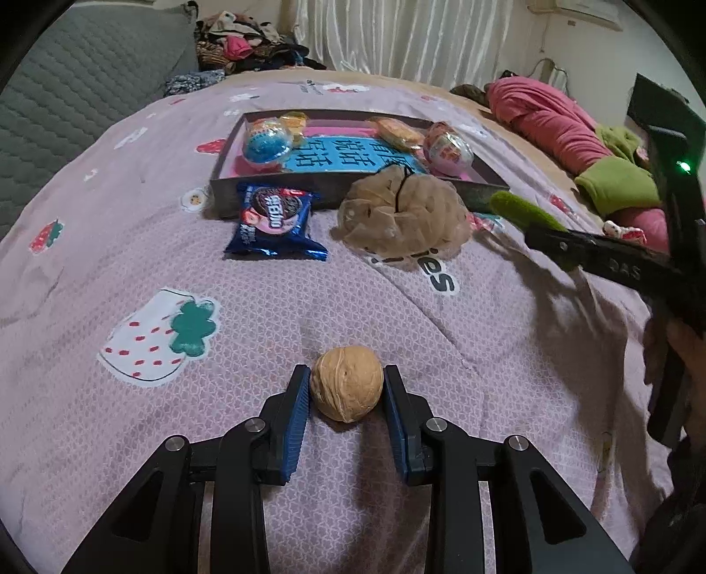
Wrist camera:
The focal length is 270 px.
- Is it correct to say that the blue cookie packet near [270, 228] sits farther from the camera than the round walnut?
= yes
- Suppose a laser rangefinder on the camera measures both. Which reflection returns sooner, the round walnut or the blue cookie packet near [270, 228]?
= the round walnut
